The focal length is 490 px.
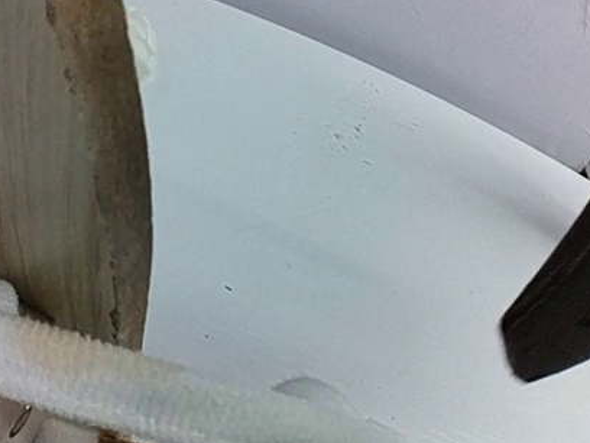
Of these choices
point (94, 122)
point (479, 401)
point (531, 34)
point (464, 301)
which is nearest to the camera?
point (94, 122)

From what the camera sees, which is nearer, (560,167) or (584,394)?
(584,394)

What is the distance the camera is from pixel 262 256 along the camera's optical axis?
0.28m

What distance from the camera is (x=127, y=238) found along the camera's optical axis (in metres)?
0.07

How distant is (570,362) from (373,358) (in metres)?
0.17

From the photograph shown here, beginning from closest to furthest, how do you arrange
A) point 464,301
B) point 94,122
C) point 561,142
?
1. point 94,122
2. point 464,301
3. point 561,142

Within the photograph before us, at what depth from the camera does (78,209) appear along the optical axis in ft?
0.20

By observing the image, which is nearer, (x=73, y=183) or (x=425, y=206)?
(x=73, y=183)

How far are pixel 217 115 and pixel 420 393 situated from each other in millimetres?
237

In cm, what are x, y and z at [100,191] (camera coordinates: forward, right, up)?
(5.9, -2.5, 0.4)

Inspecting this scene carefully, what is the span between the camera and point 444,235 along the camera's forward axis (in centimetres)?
33.9

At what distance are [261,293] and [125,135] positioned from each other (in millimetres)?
205

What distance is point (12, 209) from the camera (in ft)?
0.21

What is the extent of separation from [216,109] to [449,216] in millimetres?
191

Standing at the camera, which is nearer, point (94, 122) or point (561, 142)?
point (94, 122)

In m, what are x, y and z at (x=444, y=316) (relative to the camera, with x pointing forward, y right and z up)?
(0.286, 0.090, -0.058)

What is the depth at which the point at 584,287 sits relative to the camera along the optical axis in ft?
0.24

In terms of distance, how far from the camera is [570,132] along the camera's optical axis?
0.50m

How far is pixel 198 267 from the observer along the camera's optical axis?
10.12 inches

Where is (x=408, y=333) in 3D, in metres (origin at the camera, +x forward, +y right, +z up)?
(0.269, 0.064, -0.063)

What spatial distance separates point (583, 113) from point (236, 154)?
40.6 cm

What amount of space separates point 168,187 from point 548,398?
0.27 metres

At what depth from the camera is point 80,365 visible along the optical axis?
0.06 meters
